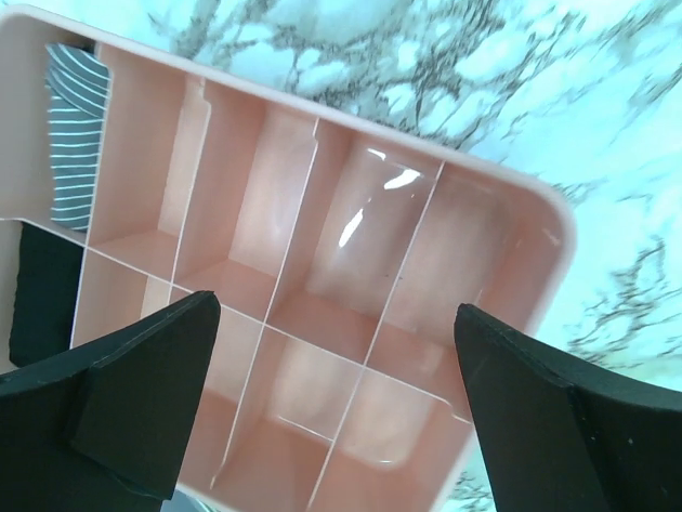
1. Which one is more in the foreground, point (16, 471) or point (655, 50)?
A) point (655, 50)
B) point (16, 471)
B)
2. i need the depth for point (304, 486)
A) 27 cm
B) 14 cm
A)
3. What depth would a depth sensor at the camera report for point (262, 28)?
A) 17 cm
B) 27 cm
B)
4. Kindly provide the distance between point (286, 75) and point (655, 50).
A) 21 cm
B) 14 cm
A)
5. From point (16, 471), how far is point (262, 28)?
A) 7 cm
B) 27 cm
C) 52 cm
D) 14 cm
B)
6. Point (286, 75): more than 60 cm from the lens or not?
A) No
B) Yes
A)
